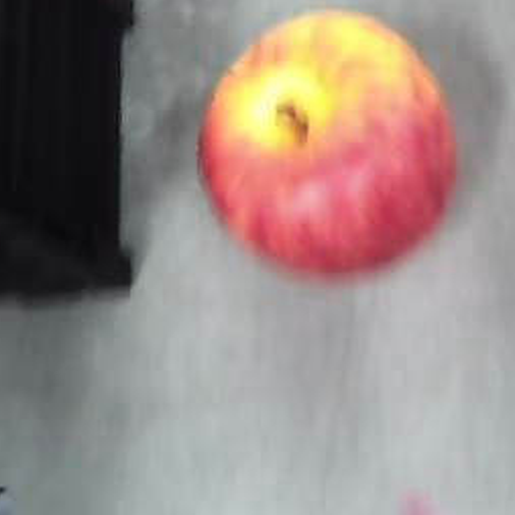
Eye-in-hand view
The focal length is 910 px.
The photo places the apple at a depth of 250mm.
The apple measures 72mm across.
